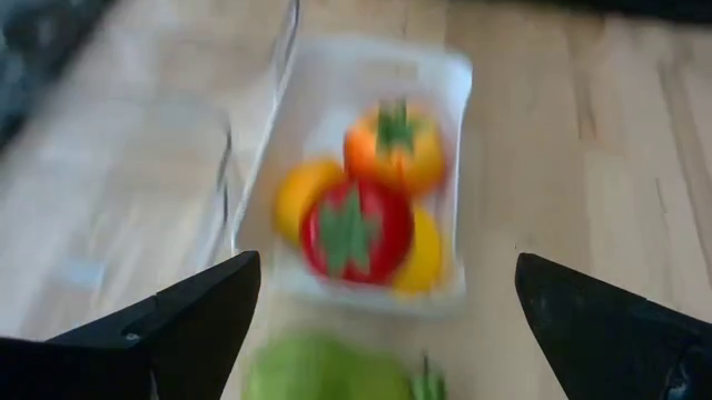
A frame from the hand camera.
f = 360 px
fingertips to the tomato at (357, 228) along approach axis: 3 inches.
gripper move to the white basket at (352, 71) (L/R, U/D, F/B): Left by 1 inch, up by 2 inches and forward by 9 inches.
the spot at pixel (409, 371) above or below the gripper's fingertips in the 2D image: Below.
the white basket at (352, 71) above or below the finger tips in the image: Above.
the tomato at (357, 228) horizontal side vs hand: Left.
